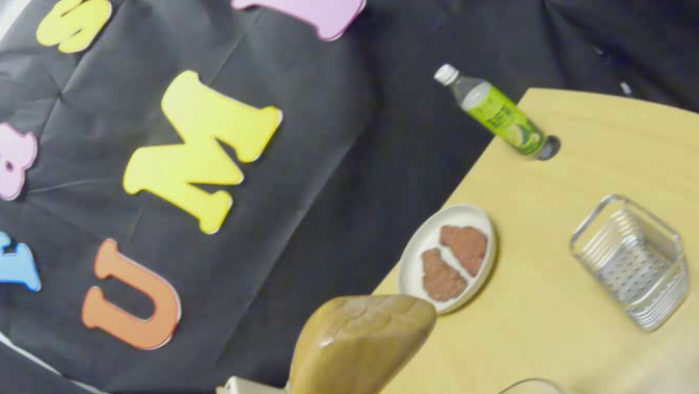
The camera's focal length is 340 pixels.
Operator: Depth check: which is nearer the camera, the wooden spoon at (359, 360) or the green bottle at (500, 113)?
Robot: wooden spoon
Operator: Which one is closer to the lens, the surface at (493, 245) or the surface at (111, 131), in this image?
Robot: surface at (493, 245)
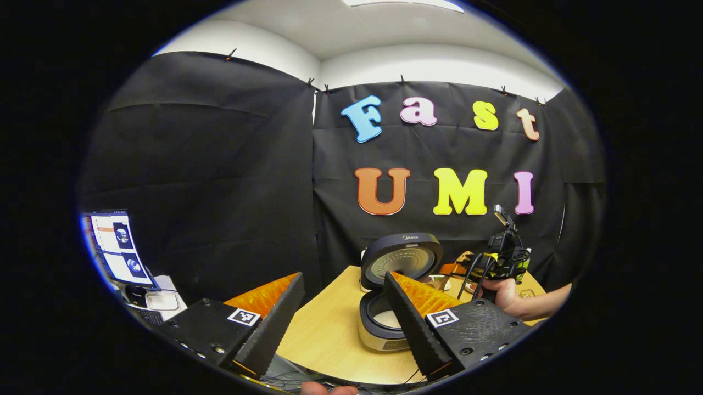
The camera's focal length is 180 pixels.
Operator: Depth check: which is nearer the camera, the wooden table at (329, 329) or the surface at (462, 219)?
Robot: wooden table at (329, 329)
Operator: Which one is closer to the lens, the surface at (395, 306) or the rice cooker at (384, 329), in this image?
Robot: surface at (395, 306)
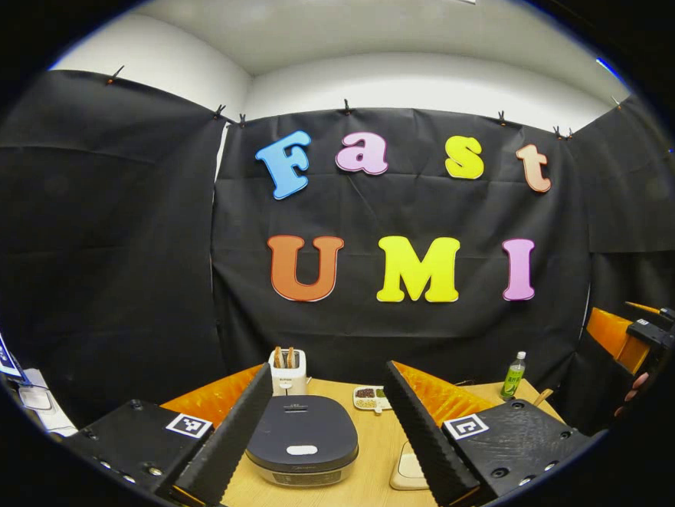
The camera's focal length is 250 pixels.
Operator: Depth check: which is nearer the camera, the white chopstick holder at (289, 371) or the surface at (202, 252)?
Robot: white chopstick holder at (289, 371)
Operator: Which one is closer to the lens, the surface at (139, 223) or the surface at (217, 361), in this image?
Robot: surface at (139, 223)
